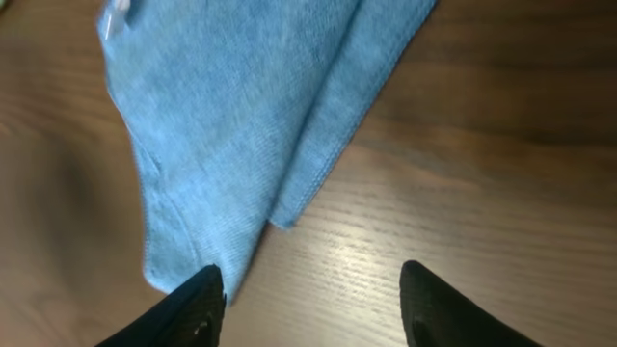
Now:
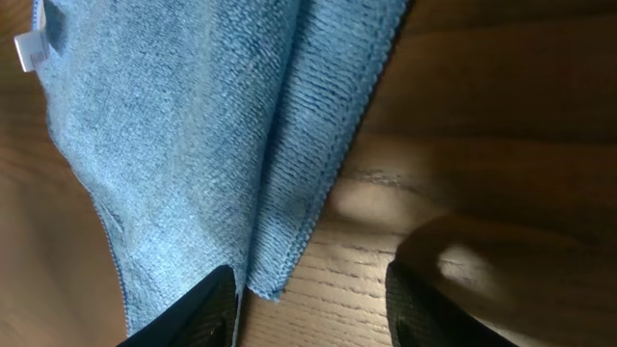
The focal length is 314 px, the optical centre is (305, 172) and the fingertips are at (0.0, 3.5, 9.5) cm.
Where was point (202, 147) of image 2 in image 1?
[267, 111]
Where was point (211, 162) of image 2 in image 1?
[271, 121]
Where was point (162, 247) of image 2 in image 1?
[201, 187]
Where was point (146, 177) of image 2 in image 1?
[199, 132]
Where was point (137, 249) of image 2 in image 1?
[176, 190]
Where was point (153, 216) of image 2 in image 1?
[202, 162]
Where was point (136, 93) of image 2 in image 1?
[210, 69]
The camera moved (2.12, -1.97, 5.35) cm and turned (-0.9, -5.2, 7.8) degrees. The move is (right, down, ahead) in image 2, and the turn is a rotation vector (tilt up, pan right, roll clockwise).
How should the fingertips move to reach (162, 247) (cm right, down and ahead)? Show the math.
Same point in image 1: (201, 187)
Lens distortion: small
Without the rotation = (201, 187) rotated by (0.9, 5.2, -7.8) degrees = (234, 193)
Parallax in x = 234 - 162 = 72 px
Pixels from centre = 234 - 305 = -71 px
Depth = (focal length * move right - pixels from centre * move ahead) / parallax = (314 * 2.12 - (-71) * 5.35) / 72 = (665.68 - (-379.85)) / 72 = 1045.53 / 72 = 14.5 cm
Right of the camera = (x - centre x) * depth / focal length = (162 - 305) * 14.5 / 314 = -6.6 cm
Down from the camera = (y - centre y) * depth / focal length = (247 - 172) * 14.5 / 314 = 3.5 cm
Offset = (right, down, depth) - fingertips = (-6.6, 3.5, 14.5) - (0.0, 3.5, 9.5) = (-6.6, 0.0, 5.0) cm
Between the fingers? no
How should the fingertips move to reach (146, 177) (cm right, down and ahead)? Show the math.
Same point in image 1: (199, 132)
Lens distortion: small
Without the rotation = (199, 132) rotated by (0.9, 5.2, -7.8) degrees = (225, 141)
Parallax in x = 225 - 146 = 79 px
Pixels from centre = 225 - 305 = -80 px
Depth = (focal length * move right - pixels from centre * move ahead) / parallax = (314 * 2.12 - (-80) * 5.35) / 79 = (665.68 - (-428)) / 79 = 1093.68 / 79 = 13.8 cm
Right of the camera = (x - centre x) * depth / focal length = (146 - 305) * 13.8 / 314 = -7.0 cm
Down from the camera = (y - centre y) * depth / focal length = (177 - 172) * 13.8 / 314 = 0.2 cm
Offset = (right, down, depth) - fingertips = (-7.0, 0.2, 13.8) - (0.0, 3.5, 9.5) = (-7.0, -3.3, 4.3) cm
Between the fingers? no
